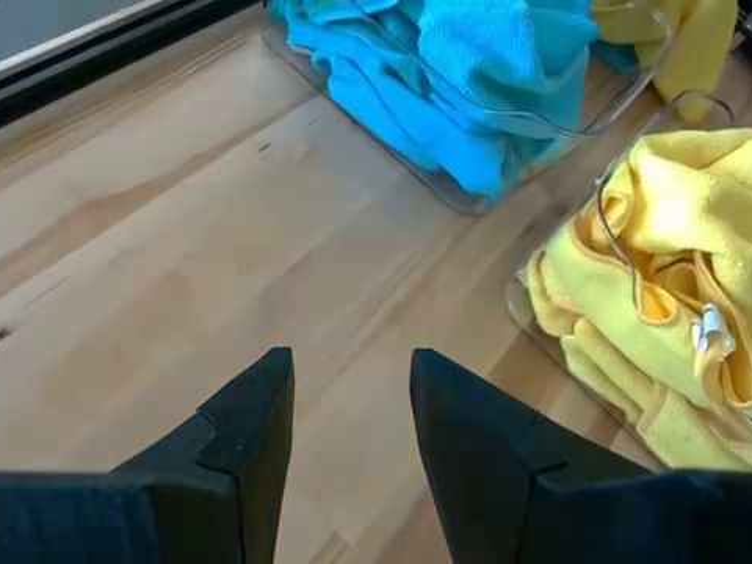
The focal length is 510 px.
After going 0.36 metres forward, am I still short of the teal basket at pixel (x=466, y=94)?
no

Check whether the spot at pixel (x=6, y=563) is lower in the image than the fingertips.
Yes.

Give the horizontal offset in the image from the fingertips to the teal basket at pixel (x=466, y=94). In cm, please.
7.8 centimetres to the right or so.

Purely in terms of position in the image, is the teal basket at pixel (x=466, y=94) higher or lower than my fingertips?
In the image, the teal basket at pixel (x=466, y=94) appears higher than the fingertips.

